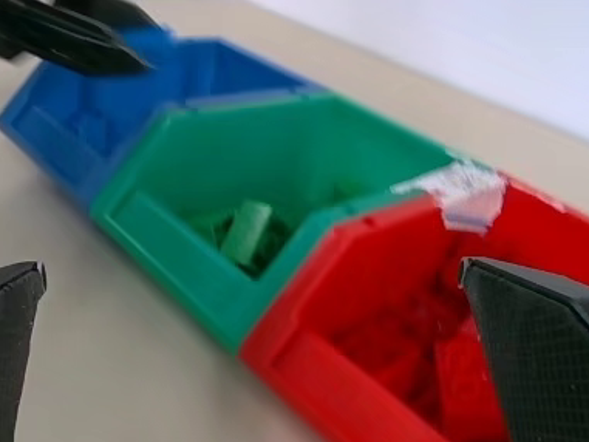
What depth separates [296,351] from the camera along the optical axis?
0.241 m

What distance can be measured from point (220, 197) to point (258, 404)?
0.135 metres

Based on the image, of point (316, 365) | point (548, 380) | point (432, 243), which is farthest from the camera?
point (432, 243)

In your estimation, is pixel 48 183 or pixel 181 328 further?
pixel 48 183

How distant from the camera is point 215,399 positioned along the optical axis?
255mm

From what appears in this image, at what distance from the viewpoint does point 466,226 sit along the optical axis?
318 millimetres

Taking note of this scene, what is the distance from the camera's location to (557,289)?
0.272 ft

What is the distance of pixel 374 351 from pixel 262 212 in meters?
0.090

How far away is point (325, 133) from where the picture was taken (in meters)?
0.397

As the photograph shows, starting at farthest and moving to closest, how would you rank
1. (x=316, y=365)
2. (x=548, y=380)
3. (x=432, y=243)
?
(x=432, y=243) > (x=316, y=365) > (x=548, y=380)

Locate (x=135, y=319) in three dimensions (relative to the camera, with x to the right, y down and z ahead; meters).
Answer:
(-0.076, 0.047, 0.285)

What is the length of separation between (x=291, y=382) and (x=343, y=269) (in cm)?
5.0

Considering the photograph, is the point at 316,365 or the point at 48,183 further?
the point at 48,183

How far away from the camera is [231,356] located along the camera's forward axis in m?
0.280

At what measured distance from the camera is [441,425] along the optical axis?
0.770ft

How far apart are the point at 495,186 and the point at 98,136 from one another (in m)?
0.236

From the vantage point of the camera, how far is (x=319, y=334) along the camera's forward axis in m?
0.258

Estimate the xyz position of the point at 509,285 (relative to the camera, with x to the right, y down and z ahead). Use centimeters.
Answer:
(3.1, 0.9, 9.2)

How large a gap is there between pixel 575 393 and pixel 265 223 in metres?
0.231

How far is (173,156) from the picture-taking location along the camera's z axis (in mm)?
316

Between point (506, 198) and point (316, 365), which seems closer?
point (316, 365)

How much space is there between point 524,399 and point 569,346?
14 mm

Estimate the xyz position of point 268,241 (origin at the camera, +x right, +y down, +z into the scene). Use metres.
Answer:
(-0.014, 0.010, 0.308)
